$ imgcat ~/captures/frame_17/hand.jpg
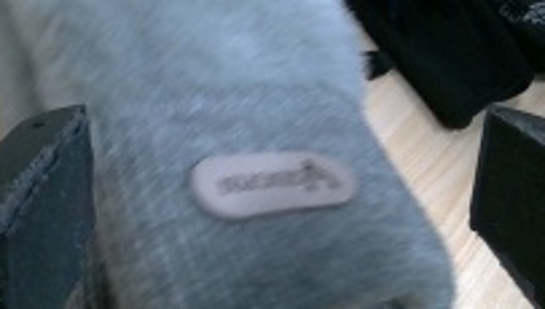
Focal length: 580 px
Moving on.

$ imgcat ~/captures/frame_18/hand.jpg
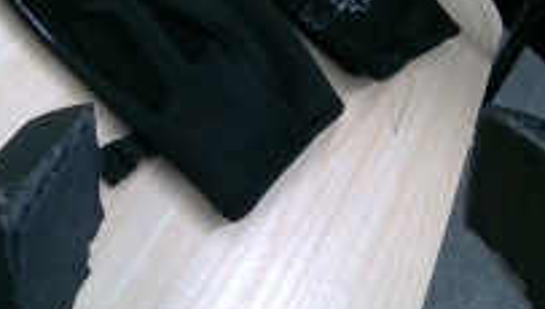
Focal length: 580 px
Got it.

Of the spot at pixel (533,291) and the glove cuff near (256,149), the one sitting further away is the glove cuff near (256,149).
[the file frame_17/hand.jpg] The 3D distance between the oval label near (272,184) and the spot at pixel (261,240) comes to 0.013 metres.
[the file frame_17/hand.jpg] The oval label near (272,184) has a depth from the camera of 0.130 metres.
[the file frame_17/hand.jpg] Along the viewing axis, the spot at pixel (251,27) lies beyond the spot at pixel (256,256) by 0.030 metres.
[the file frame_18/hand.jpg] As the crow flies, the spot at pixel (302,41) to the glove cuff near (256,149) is 0.057 metres.
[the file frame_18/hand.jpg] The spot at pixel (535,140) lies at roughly 0.087 metres from the camera.
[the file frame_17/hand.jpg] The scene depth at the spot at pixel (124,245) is 0.127 metres.
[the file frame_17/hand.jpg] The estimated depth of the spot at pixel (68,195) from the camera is 0.087 metres.
